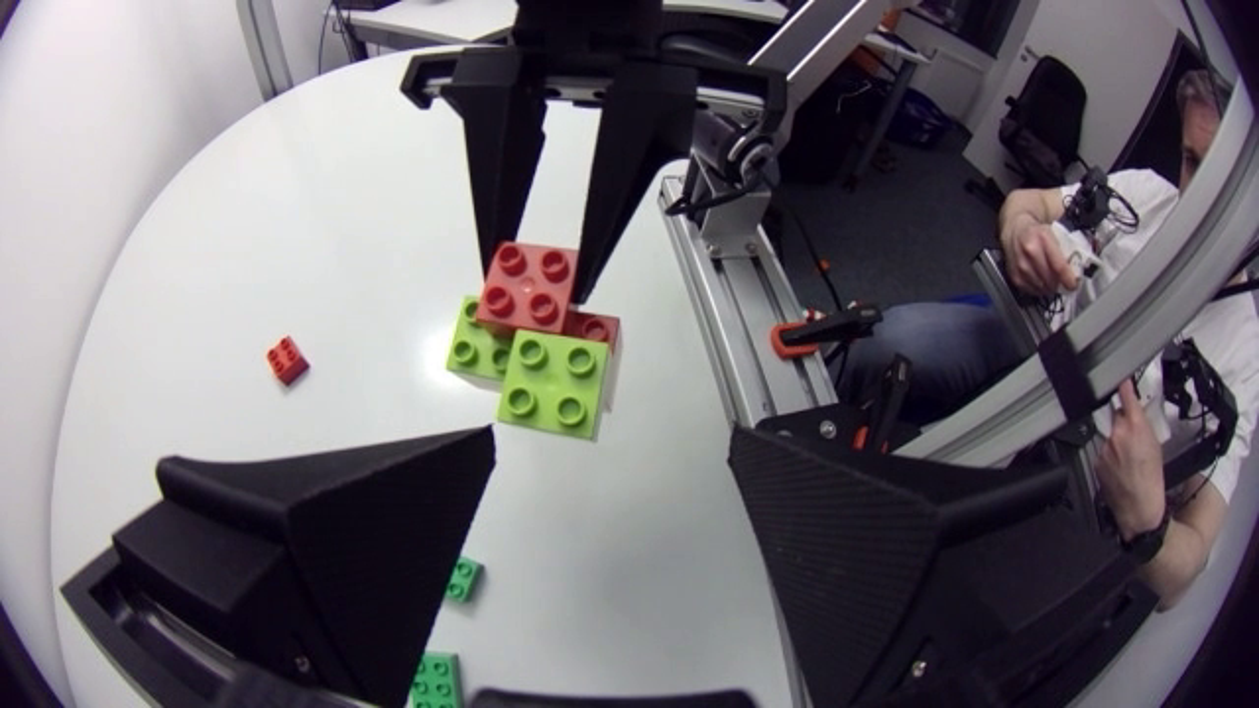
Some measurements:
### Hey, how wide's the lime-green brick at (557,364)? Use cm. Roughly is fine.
3 cm

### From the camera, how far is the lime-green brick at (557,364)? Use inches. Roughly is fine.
6 in

